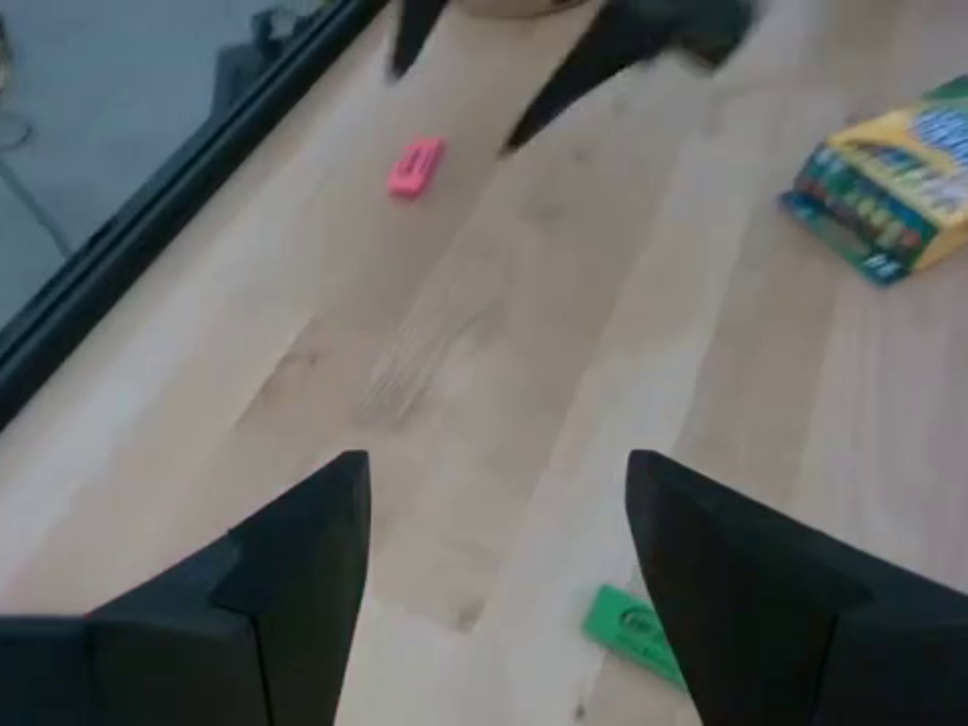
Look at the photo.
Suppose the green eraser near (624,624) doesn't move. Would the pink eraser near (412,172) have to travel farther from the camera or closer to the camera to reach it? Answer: Closer
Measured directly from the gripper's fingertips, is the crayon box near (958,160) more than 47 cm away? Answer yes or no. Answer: No
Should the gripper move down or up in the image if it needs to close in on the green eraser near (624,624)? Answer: Down
